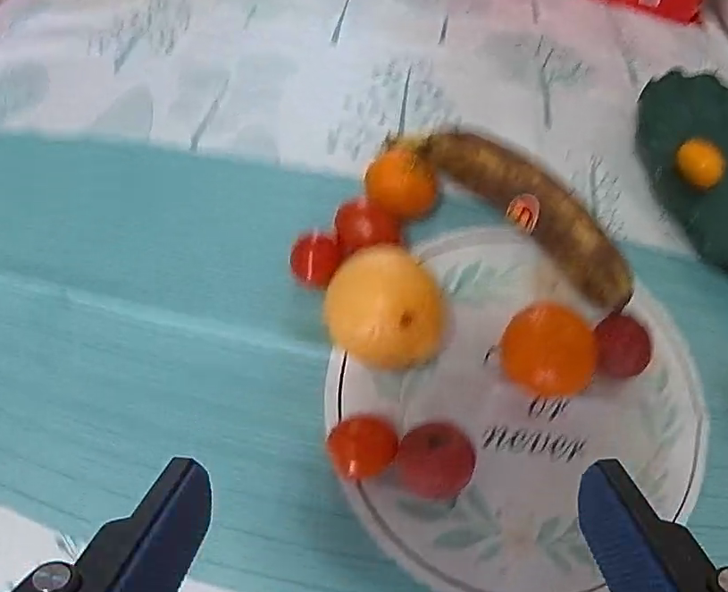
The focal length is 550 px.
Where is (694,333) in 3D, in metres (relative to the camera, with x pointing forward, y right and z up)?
(0.283, 0.195, -0.020)

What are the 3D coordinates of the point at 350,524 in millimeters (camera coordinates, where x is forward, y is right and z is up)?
(223, -6, -98)

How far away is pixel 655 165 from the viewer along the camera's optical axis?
316 millimetres

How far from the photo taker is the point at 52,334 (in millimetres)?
257

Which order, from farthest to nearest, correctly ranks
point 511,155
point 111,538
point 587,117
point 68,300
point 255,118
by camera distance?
point 587,117 → point 255,118 → point 511,155 → point 68,300 → point 111,538

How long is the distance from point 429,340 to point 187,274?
133 millimetres

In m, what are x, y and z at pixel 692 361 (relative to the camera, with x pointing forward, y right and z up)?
(0.273, 0.188, -0.036)

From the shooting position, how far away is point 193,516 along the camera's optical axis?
10.2 cm

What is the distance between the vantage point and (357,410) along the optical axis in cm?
25.0

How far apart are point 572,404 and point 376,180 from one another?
15.3 centimetres

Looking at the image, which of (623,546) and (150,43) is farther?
(150,43)

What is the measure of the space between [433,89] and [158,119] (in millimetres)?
191

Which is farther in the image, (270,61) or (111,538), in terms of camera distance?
(270,61)

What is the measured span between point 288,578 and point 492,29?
0.43 meters

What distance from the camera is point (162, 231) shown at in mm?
293

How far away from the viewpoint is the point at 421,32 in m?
0.41

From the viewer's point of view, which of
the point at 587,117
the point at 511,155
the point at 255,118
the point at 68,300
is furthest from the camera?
the point at 587,117

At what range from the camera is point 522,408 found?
25.5 cm

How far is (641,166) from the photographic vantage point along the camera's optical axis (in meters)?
0.35

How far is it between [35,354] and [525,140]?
1.070ft

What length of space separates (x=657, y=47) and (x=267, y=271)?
1.433 feet

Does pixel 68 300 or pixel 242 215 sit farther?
pixel 242 215

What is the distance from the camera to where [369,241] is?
268 mm
